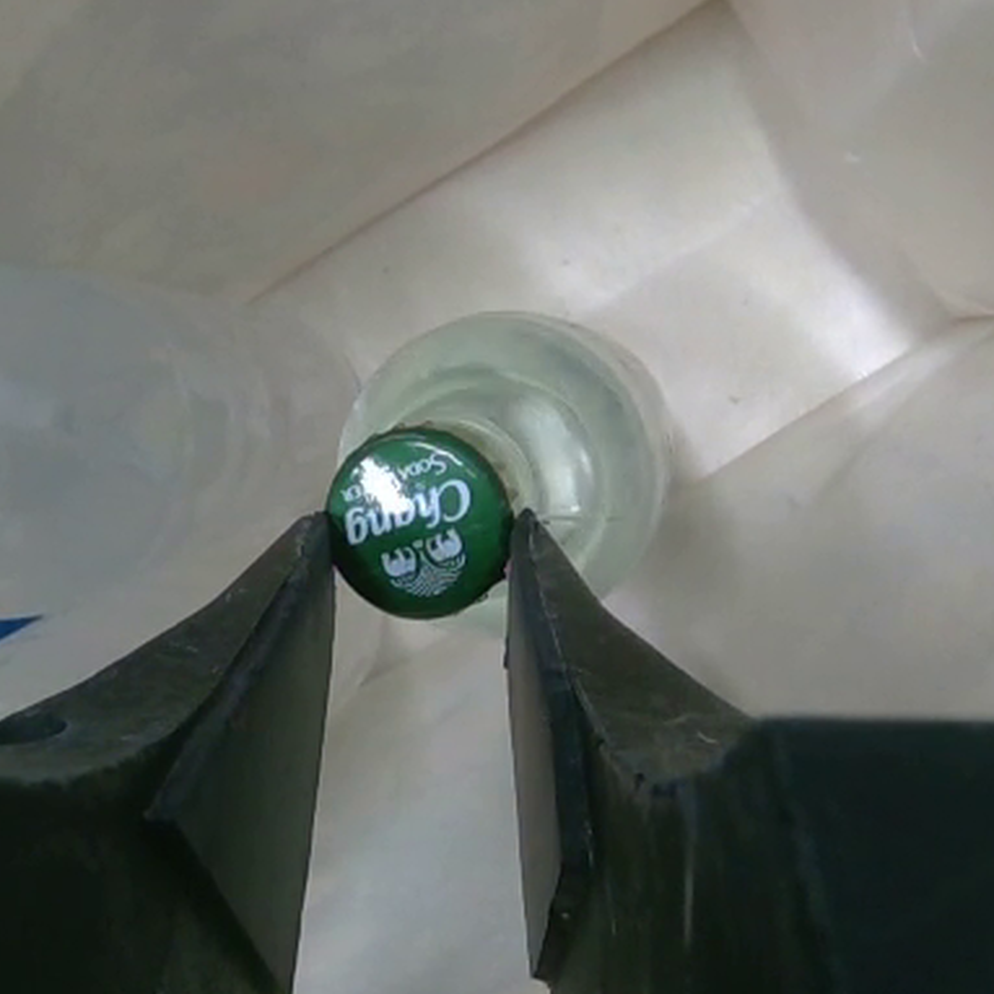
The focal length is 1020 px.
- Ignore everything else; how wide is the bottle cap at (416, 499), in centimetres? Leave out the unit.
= 2.5
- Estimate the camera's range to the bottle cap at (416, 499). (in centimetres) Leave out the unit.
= 14.1
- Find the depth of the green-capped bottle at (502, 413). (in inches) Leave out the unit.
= 7.8
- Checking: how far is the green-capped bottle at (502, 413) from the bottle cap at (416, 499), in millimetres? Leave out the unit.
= 60
